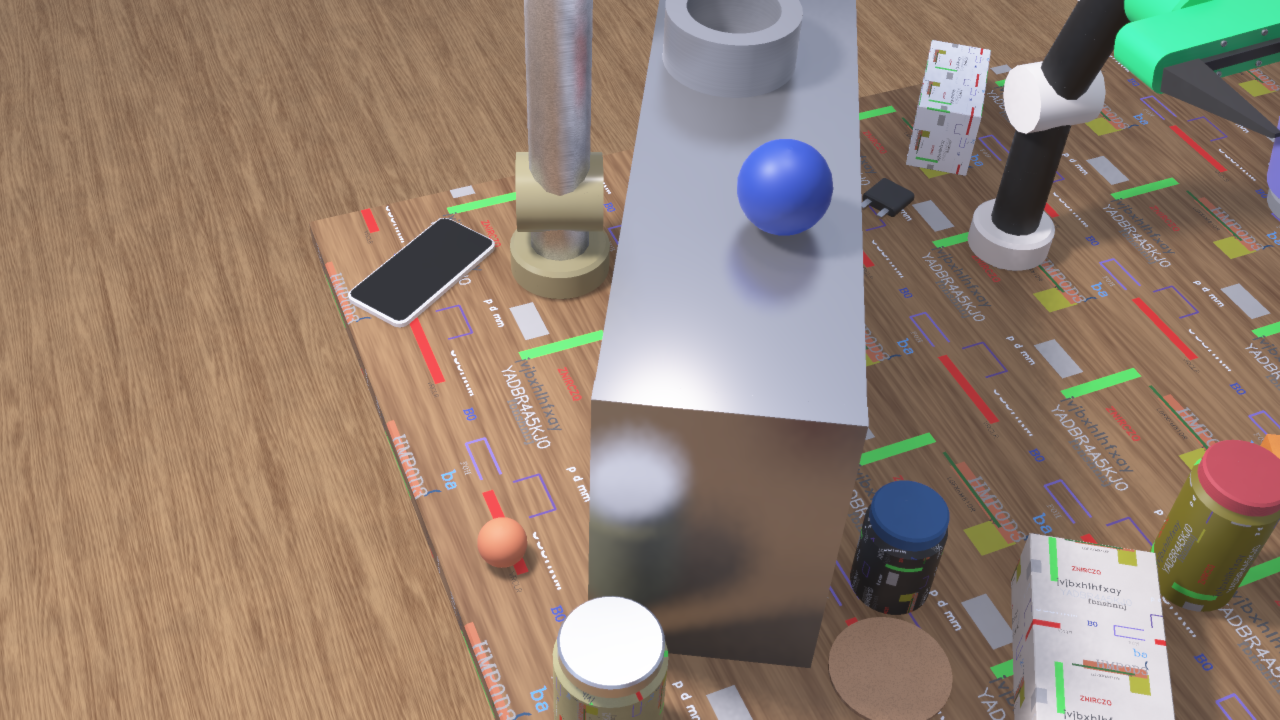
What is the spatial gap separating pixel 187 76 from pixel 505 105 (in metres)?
0.70

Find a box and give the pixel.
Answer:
(949, 108)

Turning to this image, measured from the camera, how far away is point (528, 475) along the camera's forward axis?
114.5 cm

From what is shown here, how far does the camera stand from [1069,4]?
326.9cm

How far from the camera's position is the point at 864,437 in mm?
831

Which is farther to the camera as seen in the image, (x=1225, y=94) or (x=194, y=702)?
(x=194, y=702)

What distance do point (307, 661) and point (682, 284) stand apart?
4.046 feet

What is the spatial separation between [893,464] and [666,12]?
0.43 metres

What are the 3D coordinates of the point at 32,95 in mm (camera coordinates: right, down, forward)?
(-1291, -562, 2852)

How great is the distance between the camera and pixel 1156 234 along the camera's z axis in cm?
140.1

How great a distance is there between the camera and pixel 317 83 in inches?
115.01

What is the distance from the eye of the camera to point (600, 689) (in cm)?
87.1

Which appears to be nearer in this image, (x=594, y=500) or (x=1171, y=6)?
(x=594, y=500)

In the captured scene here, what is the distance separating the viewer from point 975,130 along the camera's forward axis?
1416 millimetres

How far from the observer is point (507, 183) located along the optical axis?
1421mm

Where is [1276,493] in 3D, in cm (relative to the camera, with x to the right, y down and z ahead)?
(46.6, 9.8, 98.1)

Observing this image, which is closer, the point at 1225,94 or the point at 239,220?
the point at 1225,94

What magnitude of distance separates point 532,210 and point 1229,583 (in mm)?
664
